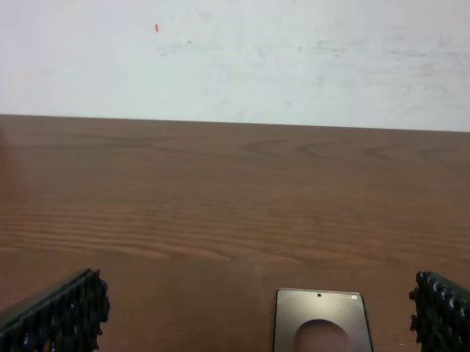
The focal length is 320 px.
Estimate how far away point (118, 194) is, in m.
0.407
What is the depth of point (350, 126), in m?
0.614
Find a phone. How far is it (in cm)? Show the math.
Position in the image: (319, 319)
Edges: (274, 320), (366, 320)
Span in pixels = 366 − 274 = 92 px
Real span ≈ 7.7 cm
Distance = focal length × real span / span in pixels = 320 × 7.7 / 92 = 26.8 cm
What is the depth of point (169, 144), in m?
0.528
